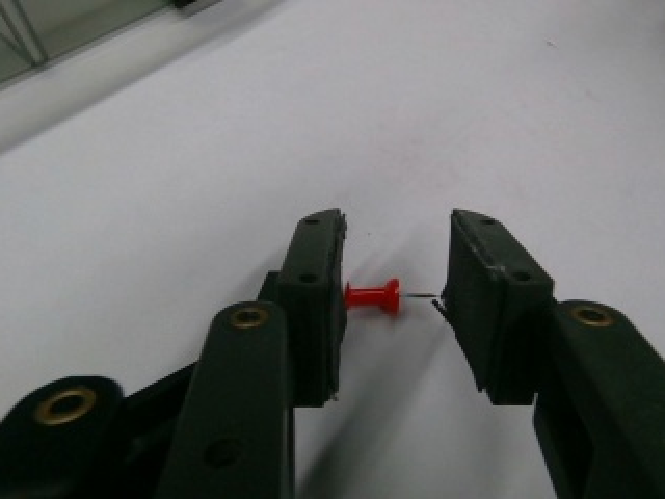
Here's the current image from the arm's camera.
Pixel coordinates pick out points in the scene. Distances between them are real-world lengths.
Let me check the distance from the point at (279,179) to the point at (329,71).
4.9 cm
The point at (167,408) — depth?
6.6 cm
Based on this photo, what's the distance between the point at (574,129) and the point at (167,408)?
15.6 cm
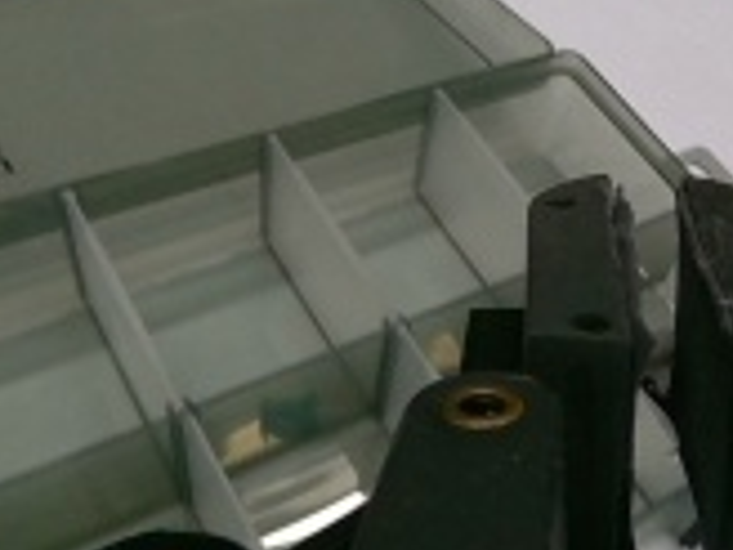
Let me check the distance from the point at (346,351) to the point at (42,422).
7.6 cm
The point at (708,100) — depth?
33.6 cm
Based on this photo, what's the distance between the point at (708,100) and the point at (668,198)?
10.0 cm
